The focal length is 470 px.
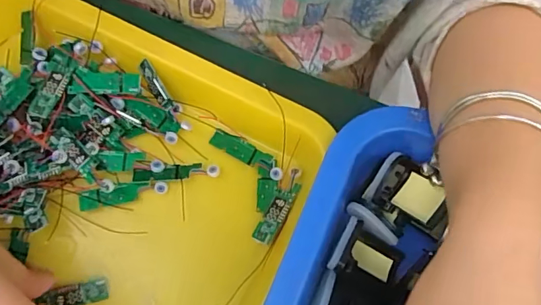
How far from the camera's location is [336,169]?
26.3 centimetres

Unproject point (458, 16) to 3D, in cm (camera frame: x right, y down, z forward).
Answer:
(11.1, -8.0, 27.6)

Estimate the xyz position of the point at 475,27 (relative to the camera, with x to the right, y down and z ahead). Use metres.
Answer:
(0.120, -0.074, 0.275)

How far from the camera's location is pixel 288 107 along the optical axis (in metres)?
0.28

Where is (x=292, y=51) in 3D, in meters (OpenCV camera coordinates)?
(0.016, -0.074, 0.345)

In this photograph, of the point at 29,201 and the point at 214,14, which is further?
the point at 214,14

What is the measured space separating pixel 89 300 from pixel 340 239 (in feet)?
0.49

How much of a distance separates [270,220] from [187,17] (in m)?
0.14

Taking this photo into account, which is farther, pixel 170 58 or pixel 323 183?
pixel 170 58

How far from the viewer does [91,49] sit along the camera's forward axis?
0.959ft

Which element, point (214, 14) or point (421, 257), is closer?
point (421, 257)

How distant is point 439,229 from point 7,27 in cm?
29.7

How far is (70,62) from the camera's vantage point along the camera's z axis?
28.8 cm

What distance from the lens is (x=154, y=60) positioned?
29.3cm

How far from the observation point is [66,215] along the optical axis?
27.7 centimetres

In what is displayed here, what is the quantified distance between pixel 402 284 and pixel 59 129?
22.7 cm

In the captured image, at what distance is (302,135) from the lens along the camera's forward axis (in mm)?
278

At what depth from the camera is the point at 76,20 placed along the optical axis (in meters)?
0.29

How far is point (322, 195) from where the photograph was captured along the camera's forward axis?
0.26 meters

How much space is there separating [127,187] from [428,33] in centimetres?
20.9

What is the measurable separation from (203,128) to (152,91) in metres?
0.04
